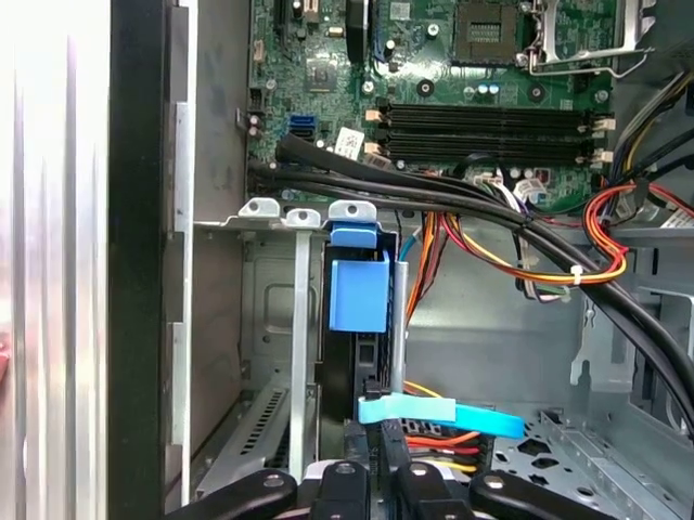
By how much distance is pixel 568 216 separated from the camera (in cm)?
29.2

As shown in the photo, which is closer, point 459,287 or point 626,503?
point 626,503

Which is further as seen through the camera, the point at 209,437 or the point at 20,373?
the point at 20,373

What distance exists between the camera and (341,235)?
6.09 inches

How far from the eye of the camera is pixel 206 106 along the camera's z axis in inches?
8.76

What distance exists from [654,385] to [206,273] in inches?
11.49

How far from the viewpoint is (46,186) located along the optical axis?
0.32 meters

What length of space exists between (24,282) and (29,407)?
98mm

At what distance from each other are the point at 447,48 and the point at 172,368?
0.27 meters

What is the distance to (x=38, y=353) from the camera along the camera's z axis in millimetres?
329

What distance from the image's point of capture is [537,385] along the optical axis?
0.32 meters

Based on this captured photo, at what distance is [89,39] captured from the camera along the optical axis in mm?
315

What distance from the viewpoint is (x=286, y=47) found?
0.958ft

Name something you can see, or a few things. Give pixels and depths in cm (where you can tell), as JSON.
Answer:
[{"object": "light blue flat cable", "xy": [434, 415]}, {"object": "disk", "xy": [363, 324], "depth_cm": 15.9}]

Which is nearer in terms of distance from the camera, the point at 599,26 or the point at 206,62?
the point at 206,62

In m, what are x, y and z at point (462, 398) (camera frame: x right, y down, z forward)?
(0.087, 0.100, 0.321)

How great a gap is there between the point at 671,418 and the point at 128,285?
0.32 meters

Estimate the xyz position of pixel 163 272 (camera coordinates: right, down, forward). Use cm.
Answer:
(-6.3, 0.3, 14.6)
